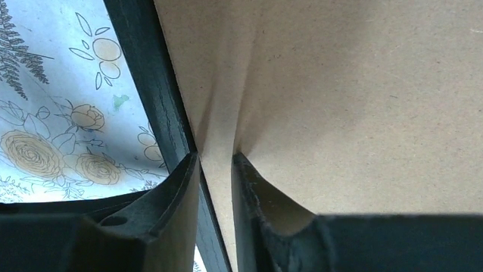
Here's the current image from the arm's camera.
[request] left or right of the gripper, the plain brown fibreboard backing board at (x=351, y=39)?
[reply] right
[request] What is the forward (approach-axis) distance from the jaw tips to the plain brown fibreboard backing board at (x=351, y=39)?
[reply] about 8 millimeters
